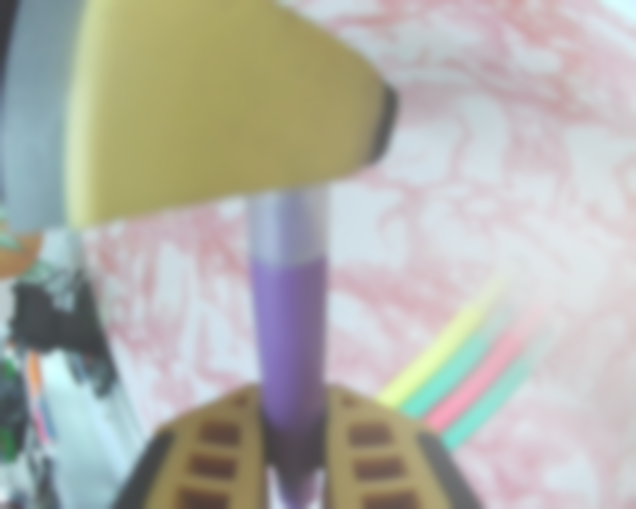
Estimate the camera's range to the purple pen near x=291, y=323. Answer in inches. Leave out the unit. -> 2.2
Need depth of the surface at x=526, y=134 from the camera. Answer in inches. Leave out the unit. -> 7.2
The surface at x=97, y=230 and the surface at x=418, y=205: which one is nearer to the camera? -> surface at x=418, y=205
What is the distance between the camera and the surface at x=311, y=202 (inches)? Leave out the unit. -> 2.0
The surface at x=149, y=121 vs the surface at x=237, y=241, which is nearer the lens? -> surface at x=149, y=121
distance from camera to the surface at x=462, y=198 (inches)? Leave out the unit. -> 7.8
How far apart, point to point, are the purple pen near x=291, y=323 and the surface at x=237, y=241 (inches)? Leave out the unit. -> 9.7
